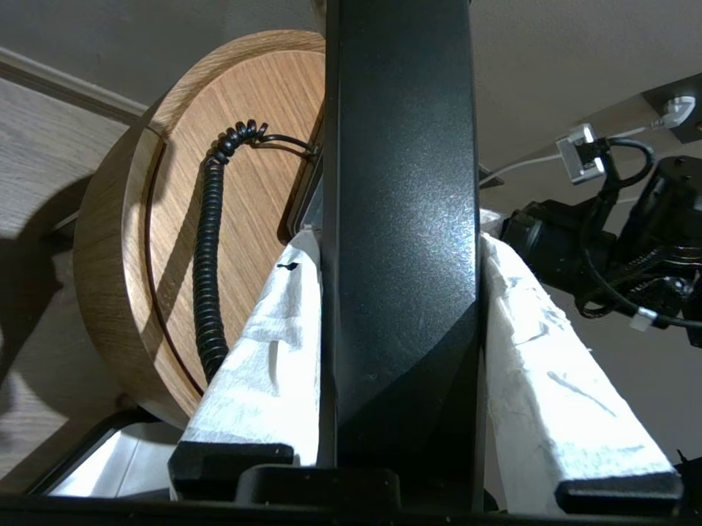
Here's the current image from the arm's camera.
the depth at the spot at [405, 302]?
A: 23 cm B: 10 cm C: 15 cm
B
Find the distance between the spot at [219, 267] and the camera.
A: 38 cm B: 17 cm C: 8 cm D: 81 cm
A
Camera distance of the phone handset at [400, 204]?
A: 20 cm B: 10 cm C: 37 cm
B
